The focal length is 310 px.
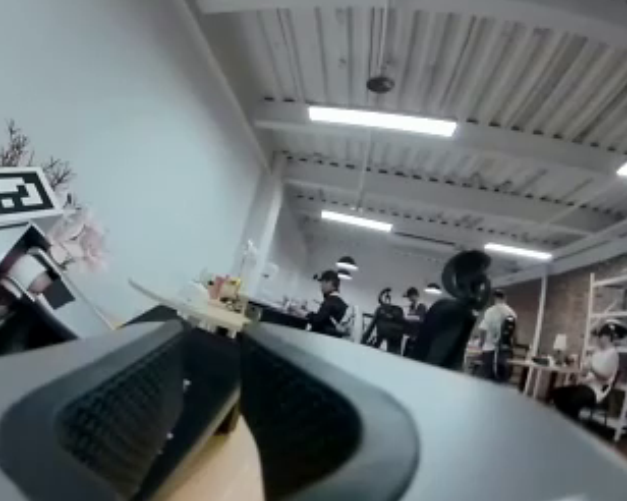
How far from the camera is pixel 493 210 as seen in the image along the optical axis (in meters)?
4.44

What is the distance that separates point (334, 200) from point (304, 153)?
0.98 m

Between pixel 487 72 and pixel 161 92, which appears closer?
pixel 161 92

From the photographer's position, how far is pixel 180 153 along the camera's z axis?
2.20m

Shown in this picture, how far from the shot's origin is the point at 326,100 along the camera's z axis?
10.439 feet

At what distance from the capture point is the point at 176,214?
7.890 feet

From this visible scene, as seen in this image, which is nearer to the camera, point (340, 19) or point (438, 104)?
point (340, 19)

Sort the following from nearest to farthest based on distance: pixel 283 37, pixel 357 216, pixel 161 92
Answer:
pixel 161 92 → pixel 283 37 → pixel 357 216

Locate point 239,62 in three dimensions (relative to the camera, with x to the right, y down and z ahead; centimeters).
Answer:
(-64.9, -184.7, 259.1)

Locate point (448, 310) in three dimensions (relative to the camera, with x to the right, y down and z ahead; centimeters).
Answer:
(41.7, 19.1, 99.1)

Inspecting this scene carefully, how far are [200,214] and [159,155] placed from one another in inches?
37.79

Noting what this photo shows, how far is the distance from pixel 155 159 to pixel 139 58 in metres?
0.75

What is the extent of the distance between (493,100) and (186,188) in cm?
296.0

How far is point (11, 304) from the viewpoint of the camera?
0.521ft

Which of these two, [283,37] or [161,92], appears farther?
[283,37]

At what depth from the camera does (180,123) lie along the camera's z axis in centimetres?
208.0

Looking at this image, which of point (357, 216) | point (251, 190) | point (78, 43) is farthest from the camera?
point (357, 216)

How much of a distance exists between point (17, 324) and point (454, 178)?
15.966ft

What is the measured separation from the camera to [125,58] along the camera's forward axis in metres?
1.32

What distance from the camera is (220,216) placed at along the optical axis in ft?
10.98

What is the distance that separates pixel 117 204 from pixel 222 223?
177.6 cm

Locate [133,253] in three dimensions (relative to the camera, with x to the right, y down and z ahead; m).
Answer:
(-1.268, 0.072, 1.968)

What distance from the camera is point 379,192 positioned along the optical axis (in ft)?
15.19
